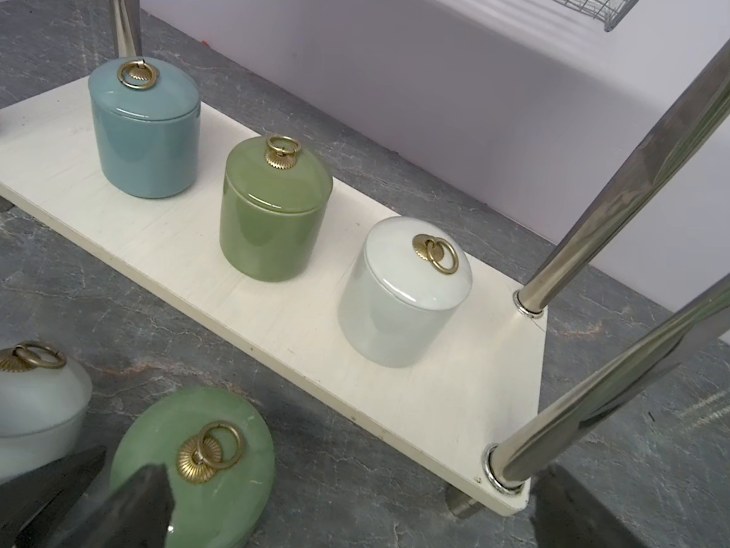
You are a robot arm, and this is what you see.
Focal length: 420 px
Prompt: distance from camera to the glossy green ceramic canister seen at [209, 512] (millimetres)?
Response: 206 mm.

Prompt: Please report the distance between the lens and pixel [270, 413]. Measure in millimetres.
Response: 336 mm.

Prompt: How much distance separates the camera from pixel [638, 283] (millimetres)?
Response: 606 mm.

Prompt: How much more distant from the viewpoint is pixel [256, 57] than pixel [584, 153] (millimetres)?
Response: 94 mm.

